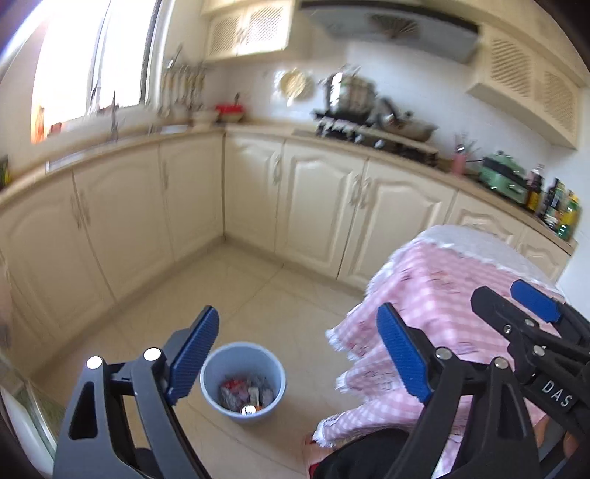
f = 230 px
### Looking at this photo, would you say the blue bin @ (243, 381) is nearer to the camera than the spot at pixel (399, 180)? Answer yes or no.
Yes

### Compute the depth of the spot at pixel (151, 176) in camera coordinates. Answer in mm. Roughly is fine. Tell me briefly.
841 millimeters.

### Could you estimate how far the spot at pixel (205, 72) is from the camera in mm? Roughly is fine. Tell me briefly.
1301 millimeters from the camera.

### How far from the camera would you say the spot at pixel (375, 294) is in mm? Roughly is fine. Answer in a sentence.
Its depth is about 412 millimeters.

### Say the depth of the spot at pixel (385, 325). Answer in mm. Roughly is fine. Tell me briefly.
About 105 millimeters from the camera.

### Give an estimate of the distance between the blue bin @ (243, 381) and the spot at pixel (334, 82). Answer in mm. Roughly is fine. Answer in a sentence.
They're about 1420 millimeters apart.

